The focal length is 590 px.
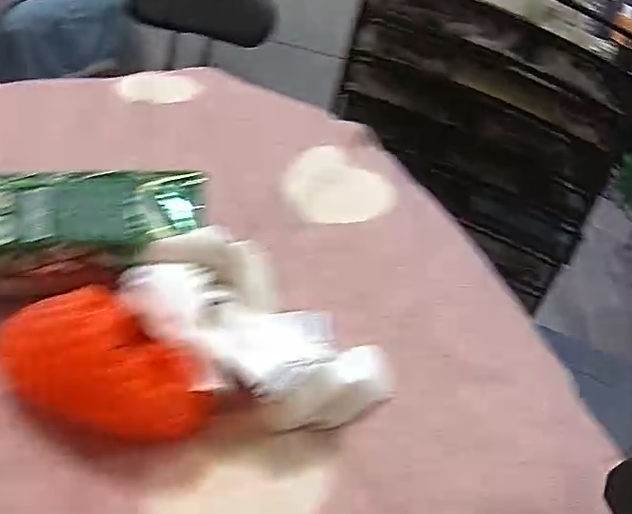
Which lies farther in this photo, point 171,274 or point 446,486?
point 171,274

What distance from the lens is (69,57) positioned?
88.6 cm

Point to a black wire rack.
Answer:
(495,144)

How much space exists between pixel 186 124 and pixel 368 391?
0.756 feet

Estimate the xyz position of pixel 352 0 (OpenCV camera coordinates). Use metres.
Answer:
(0.093, -0.563, 1.185)

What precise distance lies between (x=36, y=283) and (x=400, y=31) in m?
0.82

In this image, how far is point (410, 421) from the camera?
222 millimetres

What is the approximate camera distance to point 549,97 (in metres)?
0.90

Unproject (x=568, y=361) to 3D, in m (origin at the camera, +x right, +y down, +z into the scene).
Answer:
(0.746, 0.263, 1.589)

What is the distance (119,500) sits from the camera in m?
0.17

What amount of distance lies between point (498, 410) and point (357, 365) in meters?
0.06

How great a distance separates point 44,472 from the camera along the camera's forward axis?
6.80 inches

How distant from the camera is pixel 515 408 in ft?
0.75

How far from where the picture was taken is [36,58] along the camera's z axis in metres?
0.79

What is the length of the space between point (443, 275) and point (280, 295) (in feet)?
0.28

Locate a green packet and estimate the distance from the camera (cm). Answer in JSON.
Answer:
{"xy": [64, 220], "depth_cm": 22.1}

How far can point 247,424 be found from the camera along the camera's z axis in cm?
22.0

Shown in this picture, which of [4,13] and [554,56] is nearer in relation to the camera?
[4,13]

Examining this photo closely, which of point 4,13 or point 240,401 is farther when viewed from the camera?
point 4,13
